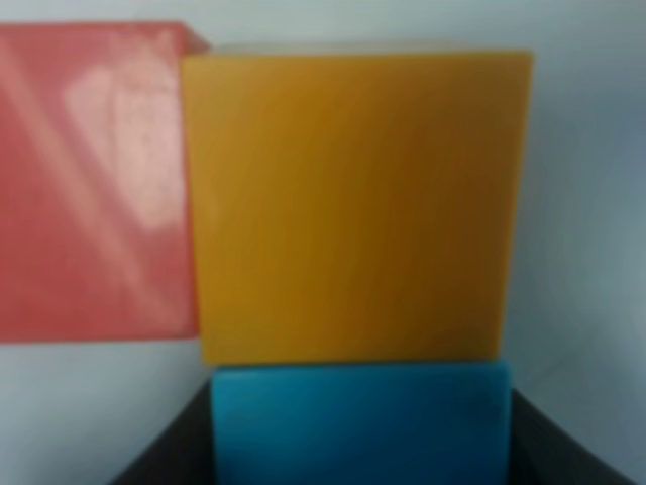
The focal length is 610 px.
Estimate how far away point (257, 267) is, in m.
0.09
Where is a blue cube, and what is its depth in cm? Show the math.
Location: (360, 418)
Opposite edges: (213, 422), (509, 422)
Size in the image = 509 - 213 = 296 px
Actual size ≈ 4.5 cm
Distance from the camera = focal length · actual size / size in the image = 610 · 4.5 / 296 = 9.3 cm
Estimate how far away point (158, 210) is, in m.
0.09
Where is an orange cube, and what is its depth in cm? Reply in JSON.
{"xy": [353, 202], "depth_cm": 8.7}
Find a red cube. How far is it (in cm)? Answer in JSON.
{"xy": [92, 182], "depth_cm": 8.8}
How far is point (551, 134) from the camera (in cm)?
11.4
